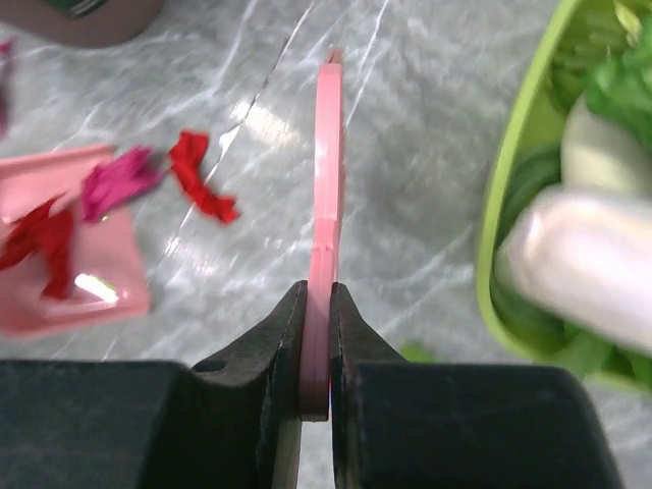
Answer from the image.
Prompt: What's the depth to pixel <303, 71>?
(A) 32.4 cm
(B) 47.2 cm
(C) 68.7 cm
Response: A

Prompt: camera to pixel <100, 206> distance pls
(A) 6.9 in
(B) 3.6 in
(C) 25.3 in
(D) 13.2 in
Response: D

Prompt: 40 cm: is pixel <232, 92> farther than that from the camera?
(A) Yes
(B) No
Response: B

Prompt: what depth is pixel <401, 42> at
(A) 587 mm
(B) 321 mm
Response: B

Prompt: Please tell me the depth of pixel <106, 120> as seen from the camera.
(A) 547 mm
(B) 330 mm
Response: B

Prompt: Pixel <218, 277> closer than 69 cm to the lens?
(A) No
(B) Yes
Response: B

